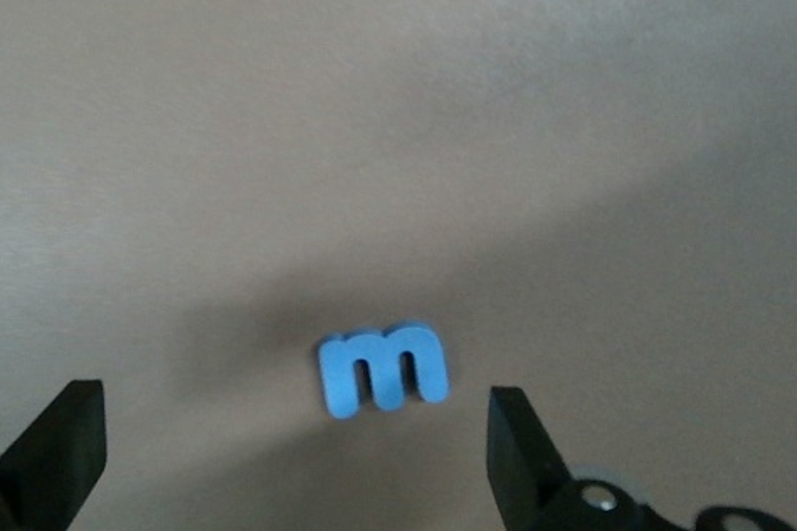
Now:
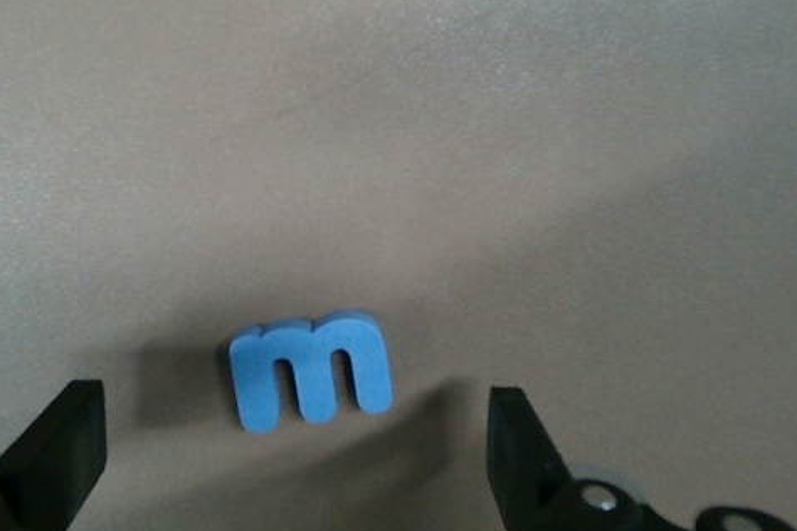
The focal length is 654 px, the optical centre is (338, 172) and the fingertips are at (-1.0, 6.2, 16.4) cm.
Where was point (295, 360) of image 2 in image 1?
[371, 360]
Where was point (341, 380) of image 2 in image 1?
[407, 376]
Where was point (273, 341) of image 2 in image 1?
[353, 345]
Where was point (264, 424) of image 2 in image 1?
[347, 412]
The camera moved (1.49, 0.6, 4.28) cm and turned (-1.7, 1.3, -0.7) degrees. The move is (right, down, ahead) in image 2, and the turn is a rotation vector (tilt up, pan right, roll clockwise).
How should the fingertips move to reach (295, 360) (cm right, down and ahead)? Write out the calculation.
Match in image 1: (371, 360)
Lens distortion: small
Corrected for the turn = (371, 360) rotated by (1.7, -1.3, 0.7) degrees = (354, 339)
Shift in x = 354 - 295 = 59 px
Pixels from centre = 354 - 338 = 16 px
Depth = (focal length * move right - pixels from centre * move ahead) / shift = (654 * 1.49 - 16 * 4.28) / 59 = (974.46 - 68.48) / 59 = 905.98 / 59 = 15.4 cm
Right of the camera = (x - centre x) * depth / focal length = (295 - 338) * 15.4 / 654 = -1.0 cm
Down from the camera = (y - centre y) * depth / focal length = (360 - 172) * 15.4 / 654 = 4.4 cm
Offset = (right, down, depth) - fingertips = (-1.0, 4.4, 15.4) - (-1.0, 6.2, 16.4) = (0.0, -1.8, -1.0) cm
Between the fingers? no
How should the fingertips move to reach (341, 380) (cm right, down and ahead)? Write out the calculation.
Match in image 1: (407, 376)
Lens distortion: small
Corrected for the turn = (407, 376) rotated by (1.7, -1.3, 0.7) degrees = (389, 355)
Shift in x = 389 - 341 = 48 px
Pixels from centre = 389 - 338 = 51 px
Depth = (focal length * move right - pixels from centre * move ahead) / shift = (654 * 1.49 - 51 * 4.28) / 48 = (974.46 - 218.28) / 48 = 756.18 / 48 = 15.8 cm
Right of the camera = (x - centre x) * depth / focal length = (341 - 338) * 15.8 / 654 = 0.1 cm
Down from the camera = (y - centre y) * depth / focal length = (380 - 172) * 15.8 / 654 = 5.0 cm
Offset = (right, down, depth) - fingertips = (0.1, 5.0, 15.8) - (-1.0, 6.2, 16.4) = (1.1, -1.2, -0.6) cm
Between the fingers? maybe
